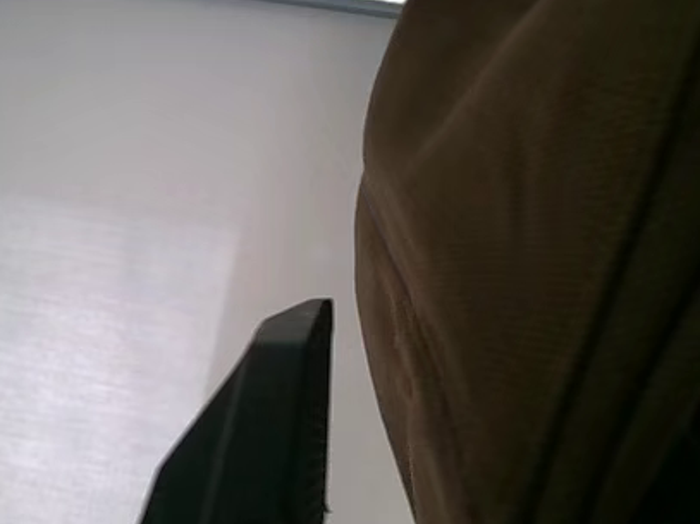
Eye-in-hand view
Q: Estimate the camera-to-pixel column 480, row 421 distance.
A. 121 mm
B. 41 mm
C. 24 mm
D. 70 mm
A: D.
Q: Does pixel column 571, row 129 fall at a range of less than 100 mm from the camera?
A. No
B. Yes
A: B.
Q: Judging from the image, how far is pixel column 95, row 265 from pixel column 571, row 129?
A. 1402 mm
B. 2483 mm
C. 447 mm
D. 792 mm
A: D.
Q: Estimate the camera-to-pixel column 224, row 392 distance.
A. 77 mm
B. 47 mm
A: A.
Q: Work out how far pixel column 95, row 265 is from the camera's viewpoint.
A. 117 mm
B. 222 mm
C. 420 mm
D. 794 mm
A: D.
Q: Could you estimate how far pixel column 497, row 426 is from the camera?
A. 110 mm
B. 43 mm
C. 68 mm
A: C.
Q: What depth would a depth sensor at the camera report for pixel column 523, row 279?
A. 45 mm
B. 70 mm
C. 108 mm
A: B.
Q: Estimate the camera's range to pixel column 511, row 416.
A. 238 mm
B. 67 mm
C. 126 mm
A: B.
